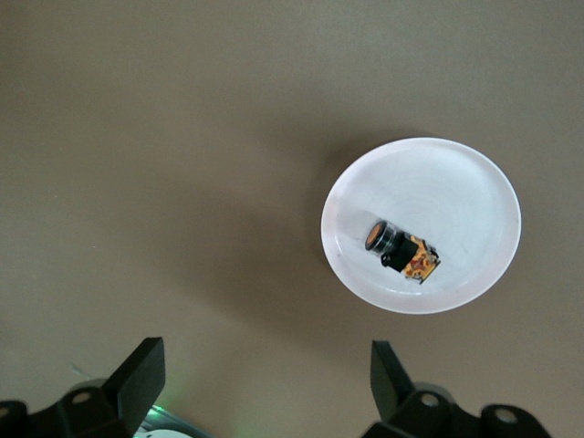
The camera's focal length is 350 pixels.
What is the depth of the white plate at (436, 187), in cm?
32.5
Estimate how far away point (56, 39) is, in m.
0.37
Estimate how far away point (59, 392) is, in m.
0.59
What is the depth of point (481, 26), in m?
0.29
